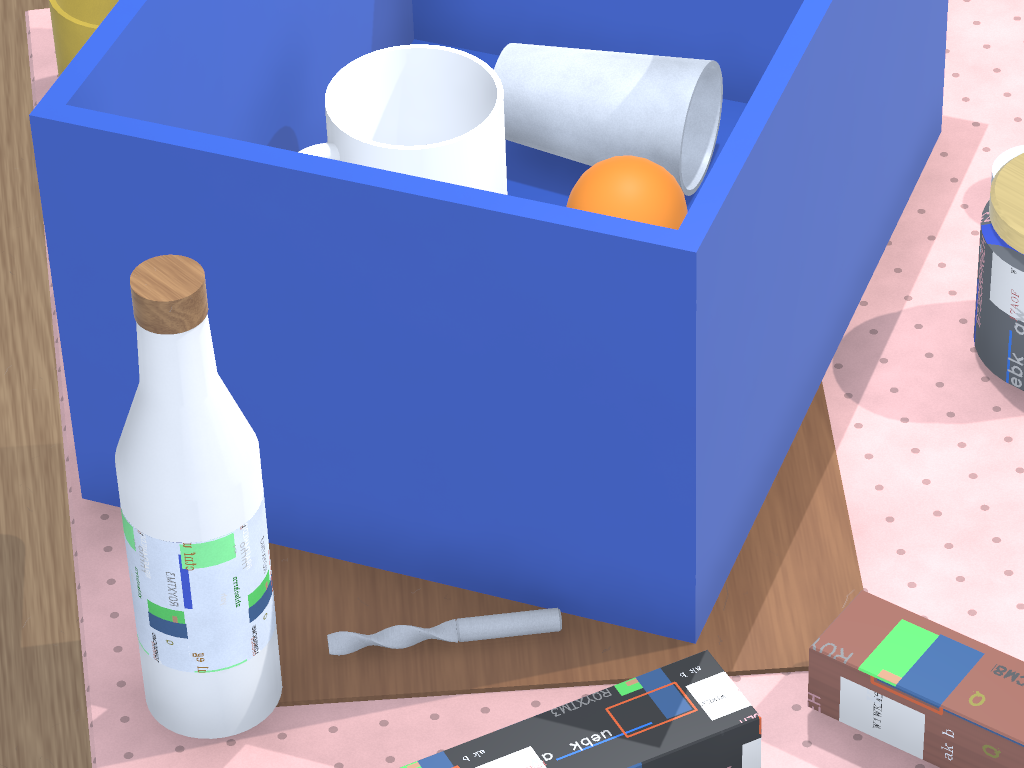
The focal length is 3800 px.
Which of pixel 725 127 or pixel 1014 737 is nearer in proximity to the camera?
pixel 1014 737

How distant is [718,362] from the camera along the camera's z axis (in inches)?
63.44

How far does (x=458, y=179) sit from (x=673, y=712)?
33.7 cm

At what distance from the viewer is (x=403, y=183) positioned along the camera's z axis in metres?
1.58

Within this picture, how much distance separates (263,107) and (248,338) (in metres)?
0.22

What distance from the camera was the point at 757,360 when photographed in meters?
1.68

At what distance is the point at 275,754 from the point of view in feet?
5.38

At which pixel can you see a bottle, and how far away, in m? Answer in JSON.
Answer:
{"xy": [194, 520], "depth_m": 1.562}

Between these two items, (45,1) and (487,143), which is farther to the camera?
(45,1)

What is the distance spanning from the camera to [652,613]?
1.68 meters

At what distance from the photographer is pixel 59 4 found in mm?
1949

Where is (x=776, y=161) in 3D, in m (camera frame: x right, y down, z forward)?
(0.114, -0.096, 1.635)

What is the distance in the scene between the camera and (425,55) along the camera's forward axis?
1867 millimetres

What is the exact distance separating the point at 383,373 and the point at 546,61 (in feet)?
1.05

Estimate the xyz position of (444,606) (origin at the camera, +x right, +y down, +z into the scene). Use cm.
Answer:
(-3.0, 10.0, 170.2)

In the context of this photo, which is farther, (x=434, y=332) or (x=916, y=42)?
(x=916, y=42)

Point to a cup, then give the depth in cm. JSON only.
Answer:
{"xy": [613, 106], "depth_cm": 189.0}

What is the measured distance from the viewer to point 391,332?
5.337 ft

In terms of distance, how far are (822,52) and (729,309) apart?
138mm
